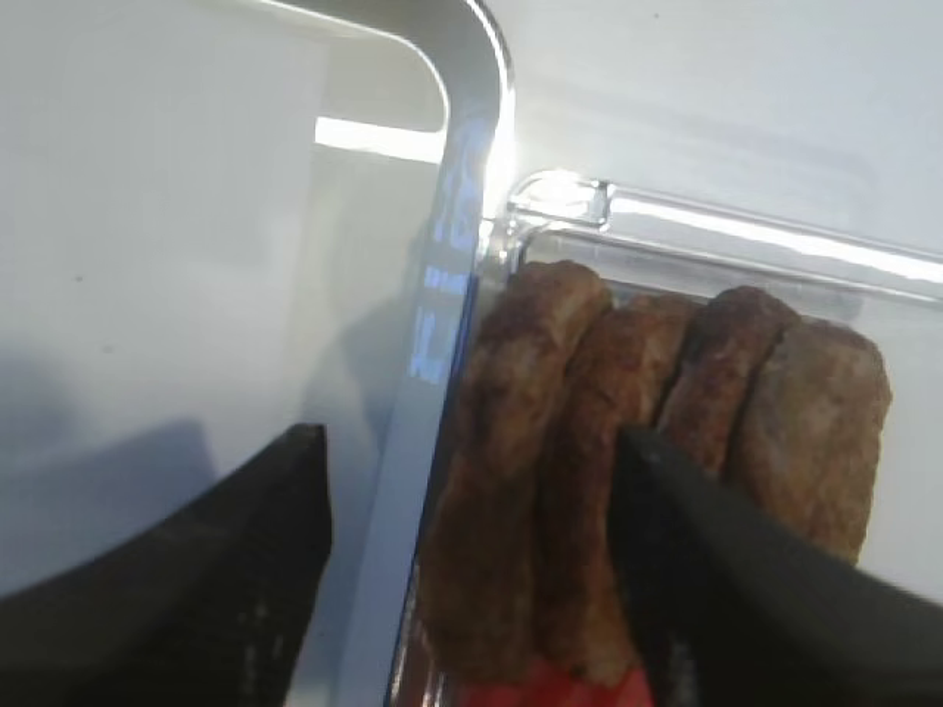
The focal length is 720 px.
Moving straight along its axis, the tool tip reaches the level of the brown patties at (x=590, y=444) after 1.4 cm.
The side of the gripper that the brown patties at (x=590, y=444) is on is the right.
